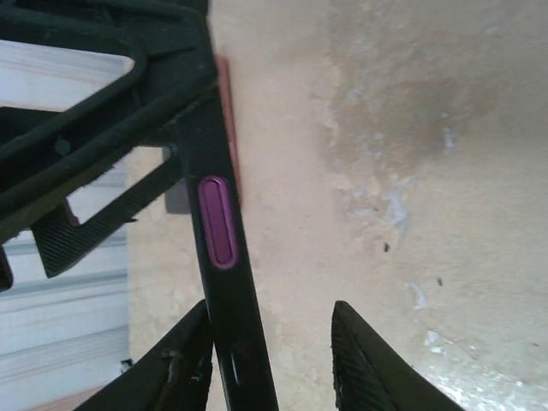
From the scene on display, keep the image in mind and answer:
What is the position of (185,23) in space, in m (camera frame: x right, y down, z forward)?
(-0.017, -0.035, 0.066)

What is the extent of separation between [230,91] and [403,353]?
0.247 metres

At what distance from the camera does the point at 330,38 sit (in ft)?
0.690

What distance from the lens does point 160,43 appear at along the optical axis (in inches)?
2.57

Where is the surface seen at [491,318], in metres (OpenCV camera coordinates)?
(0.094, 0.049, 0.143)

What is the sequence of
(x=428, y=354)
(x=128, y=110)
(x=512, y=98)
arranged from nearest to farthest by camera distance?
(x=128, y=110), (x=512, y=98), (x=428, y=354)

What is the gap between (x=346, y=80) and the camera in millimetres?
201

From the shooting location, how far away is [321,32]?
0.707 feet

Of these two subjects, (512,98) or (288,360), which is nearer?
(512,98)

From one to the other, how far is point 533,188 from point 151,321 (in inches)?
19.99

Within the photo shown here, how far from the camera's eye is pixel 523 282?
133mm

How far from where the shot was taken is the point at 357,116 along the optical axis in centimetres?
19.5

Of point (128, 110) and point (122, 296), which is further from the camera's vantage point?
point (122, 296)

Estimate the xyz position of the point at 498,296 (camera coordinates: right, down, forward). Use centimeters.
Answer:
(9.5, 3.9, 14.0)

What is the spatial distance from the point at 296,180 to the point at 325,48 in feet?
0.287

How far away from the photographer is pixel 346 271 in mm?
206

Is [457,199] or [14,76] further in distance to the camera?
[14,76]

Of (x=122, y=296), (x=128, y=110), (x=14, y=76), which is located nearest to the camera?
(x=128, y=110)

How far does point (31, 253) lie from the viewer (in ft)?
1.888

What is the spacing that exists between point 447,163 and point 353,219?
0.062 meters

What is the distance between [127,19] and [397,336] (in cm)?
18.3

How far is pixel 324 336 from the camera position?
0.729 feet

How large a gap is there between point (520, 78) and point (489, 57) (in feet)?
0.053
